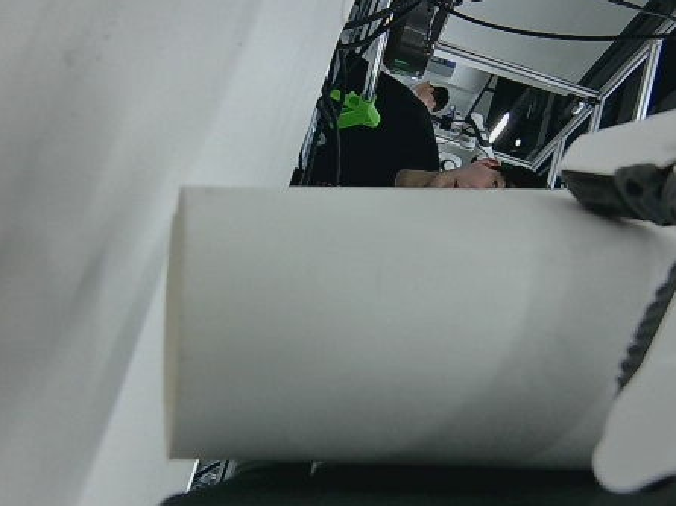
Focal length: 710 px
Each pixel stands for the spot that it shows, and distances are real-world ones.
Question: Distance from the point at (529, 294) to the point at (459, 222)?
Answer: 1.8 cm

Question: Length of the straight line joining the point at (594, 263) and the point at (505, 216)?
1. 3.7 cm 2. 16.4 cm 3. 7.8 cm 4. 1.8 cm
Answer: 4.

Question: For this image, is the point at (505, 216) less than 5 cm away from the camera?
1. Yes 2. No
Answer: 2.

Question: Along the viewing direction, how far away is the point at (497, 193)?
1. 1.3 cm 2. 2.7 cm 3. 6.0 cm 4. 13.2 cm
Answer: 4.

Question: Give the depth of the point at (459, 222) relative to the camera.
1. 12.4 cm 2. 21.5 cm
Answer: 1.

